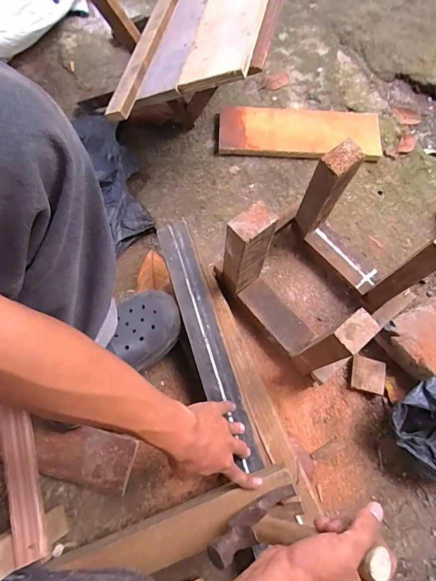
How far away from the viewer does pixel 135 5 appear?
930 mm

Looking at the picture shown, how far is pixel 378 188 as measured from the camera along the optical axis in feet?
2.598

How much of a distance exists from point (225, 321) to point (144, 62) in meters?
0.458

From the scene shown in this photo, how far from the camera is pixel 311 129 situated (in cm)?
80.8

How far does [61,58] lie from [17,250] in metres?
0.824

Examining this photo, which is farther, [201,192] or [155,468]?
[201,192]

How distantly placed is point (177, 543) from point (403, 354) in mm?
464

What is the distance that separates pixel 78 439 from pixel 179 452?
11.79 inches

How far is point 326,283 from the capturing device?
0.722 meters

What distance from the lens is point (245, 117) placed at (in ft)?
2.648

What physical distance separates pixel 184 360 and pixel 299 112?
60.3 cm

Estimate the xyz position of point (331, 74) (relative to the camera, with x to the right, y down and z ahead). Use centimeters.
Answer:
(27.3, -52.2, 88.6)

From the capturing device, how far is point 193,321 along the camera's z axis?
0.596 m

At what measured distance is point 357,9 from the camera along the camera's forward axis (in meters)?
0.955

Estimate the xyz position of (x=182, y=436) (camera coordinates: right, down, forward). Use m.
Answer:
(-0.037, 0.154, 0.387)

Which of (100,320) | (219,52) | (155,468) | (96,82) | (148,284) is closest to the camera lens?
(100,320)

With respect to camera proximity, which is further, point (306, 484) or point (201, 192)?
point (201, 192)

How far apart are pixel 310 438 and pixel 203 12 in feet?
2.468

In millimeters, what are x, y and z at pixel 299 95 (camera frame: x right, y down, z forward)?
(192, -456, 861)

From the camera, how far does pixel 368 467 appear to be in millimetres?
619

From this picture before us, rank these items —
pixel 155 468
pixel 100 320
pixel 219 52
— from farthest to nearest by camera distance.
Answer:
pixel 155 468 → pixel 219 52 → pixel 100 320

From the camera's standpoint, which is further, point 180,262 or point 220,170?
point 220,170

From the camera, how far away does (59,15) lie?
84.9cm
